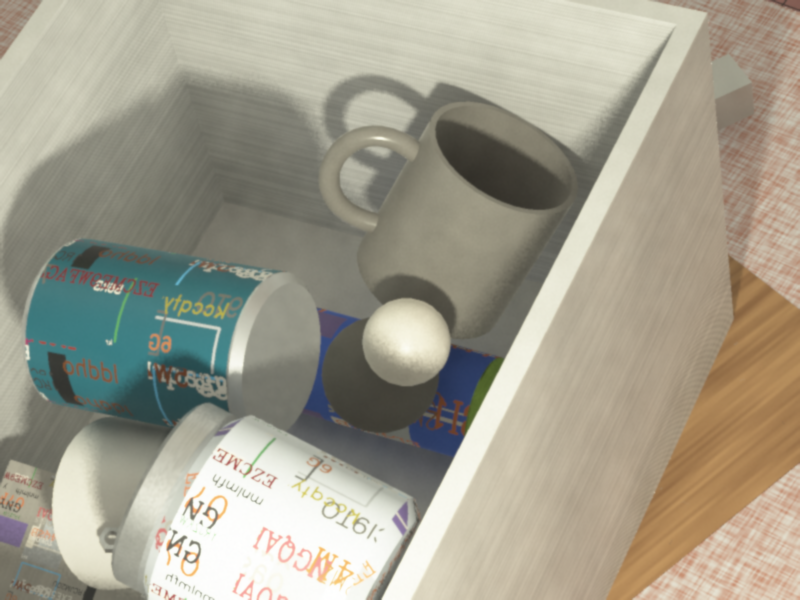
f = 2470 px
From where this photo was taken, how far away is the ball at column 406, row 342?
The depth is 1.104 m.

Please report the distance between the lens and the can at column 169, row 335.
It's 1.022 m away.

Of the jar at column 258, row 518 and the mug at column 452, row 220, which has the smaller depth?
the jar

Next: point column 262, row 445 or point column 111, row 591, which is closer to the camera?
Pretty sure it's point column 262, row 445.

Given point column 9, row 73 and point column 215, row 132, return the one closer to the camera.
I'd say point column 9, row 73.

